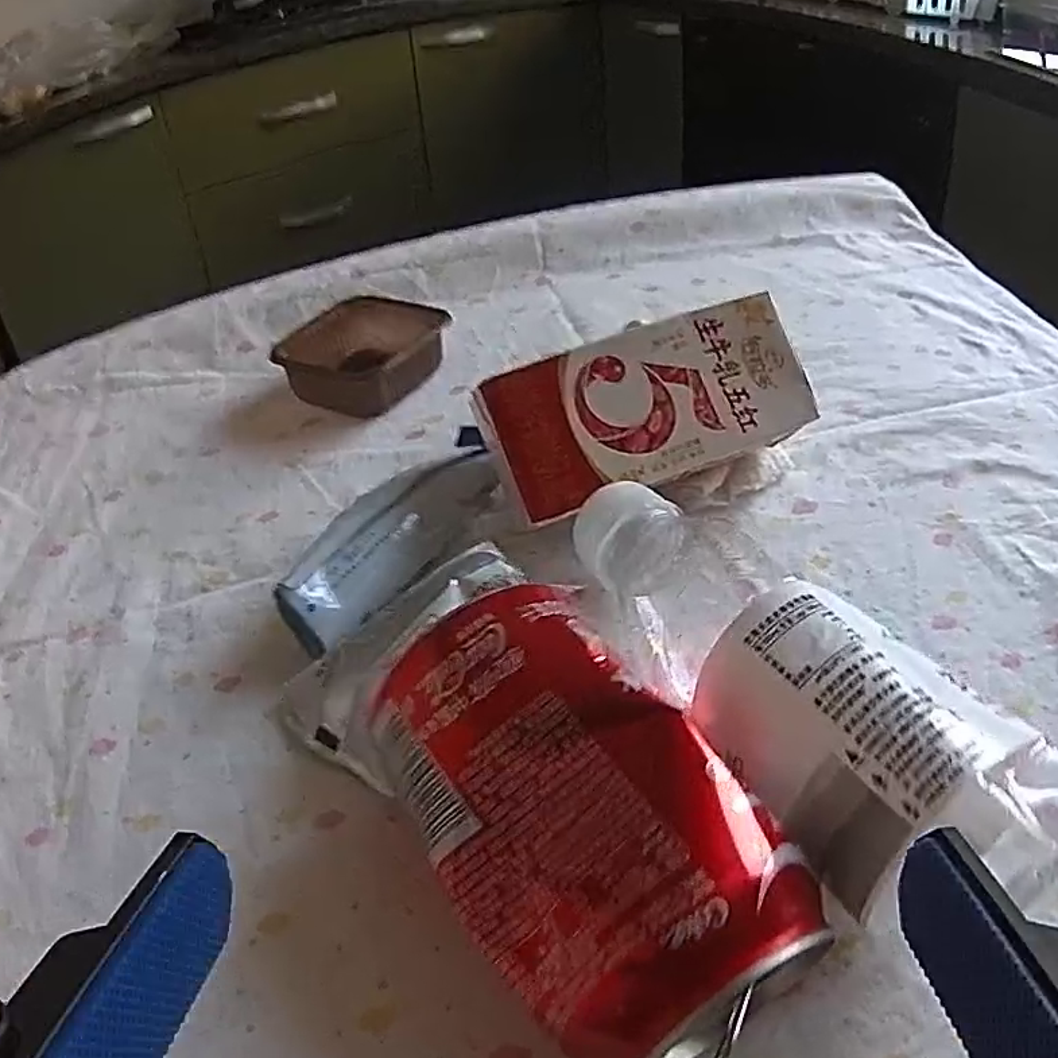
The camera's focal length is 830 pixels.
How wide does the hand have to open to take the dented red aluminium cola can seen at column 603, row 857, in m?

Maybe 0.064 m.

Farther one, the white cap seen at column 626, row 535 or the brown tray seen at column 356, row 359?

Probably the brown tray.

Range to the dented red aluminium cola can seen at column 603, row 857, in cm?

Depth: 15.8 cm.

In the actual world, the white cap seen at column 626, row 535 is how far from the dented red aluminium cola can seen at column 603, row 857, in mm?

120 mm

